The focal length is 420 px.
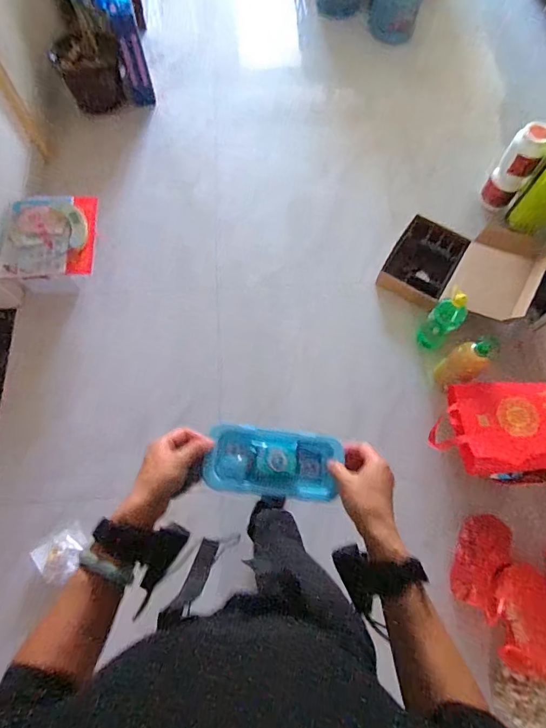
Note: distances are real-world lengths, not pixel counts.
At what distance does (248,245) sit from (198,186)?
370 millimetres

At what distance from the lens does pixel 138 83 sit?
1899 mm

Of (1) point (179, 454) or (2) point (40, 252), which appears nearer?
(1) point (179, 454)

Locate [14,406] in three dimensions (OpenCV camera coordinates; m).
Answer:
(-0.870, 0.145, 1.408)

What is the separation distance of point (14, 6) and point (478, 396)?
228.9cm

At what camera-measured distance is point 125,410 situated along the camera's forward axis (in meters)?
1.553

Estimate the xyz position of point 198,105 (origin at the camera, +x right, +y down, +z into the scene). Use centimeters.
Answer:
(-38.4, -132.6, 214.2)

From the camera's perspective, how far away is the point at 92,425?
1.501 m

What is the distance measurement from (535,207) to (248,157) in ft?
4.048

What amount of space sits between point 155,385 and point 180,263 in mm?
531

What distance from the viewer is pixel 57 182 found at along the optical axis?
6.685ft

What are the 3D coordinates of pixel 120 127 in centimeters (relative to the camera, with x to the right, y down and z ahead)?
(-73.6, -114.0, 201.5)

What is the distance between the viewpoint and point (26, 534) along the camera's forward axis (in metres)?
1.352

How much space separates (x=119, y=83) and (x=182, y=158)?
1.423ft

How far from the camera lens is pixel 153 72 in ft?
7.076

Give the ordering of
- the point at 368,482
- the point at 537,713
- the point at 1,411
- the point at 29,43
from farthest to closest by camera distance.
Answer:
1. the point at 29,43
2. the point at 1,411
3. the point at 537,713
4. the point at 368,482

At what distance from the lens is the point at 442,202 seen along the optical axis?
1.774 metres

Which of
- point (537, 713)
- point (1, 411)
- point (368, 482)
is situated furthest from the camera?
point (1, 411)

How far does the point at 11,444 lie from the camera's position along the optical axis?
4.504 feet

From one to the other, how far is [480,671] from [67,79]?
8.847 ft

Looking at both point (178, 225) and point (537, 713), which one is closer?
point (537, 713)

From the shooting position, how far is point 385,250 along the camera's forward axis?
1.718 metres
